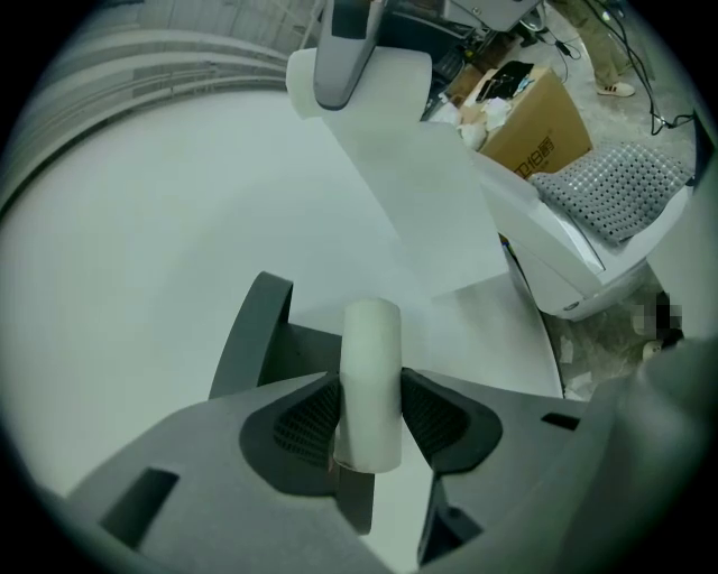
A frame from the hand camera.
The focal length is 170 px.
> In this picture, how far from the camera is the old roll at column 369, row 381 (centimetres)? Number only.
10.1
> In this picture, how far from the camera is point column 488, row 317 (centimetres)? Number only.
34.5
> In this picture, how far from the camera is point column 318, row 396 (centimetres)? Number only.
8.1
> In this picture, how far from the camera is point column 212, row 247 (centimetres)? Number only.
16.3
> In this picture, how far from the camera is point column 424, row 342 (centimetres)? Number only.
23.2
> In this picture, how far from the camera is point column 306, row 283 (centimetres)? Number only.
19.8
